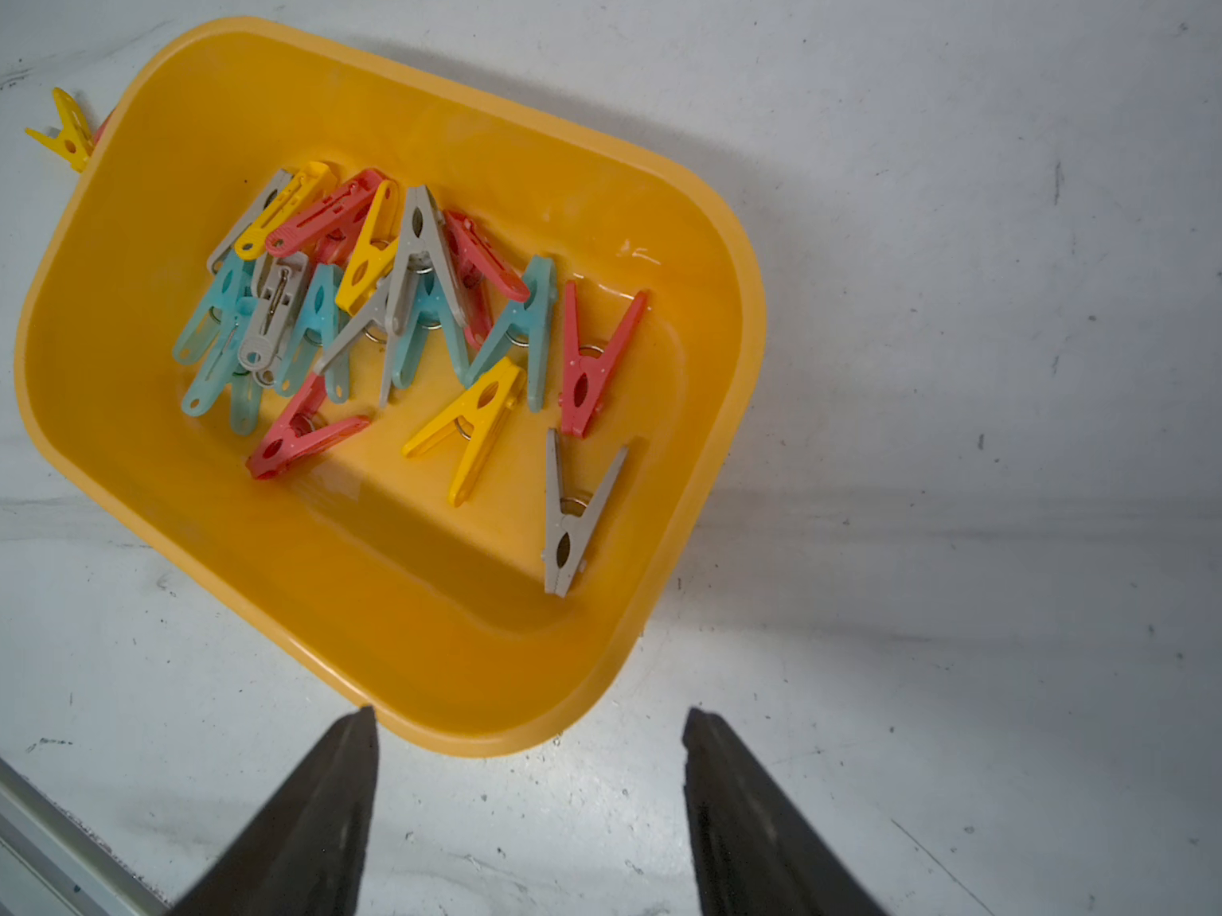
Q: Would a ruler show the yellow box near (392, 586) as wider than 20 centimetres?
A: No.
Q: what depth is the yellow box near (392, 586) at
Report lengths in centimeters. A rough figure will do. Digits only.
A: 21
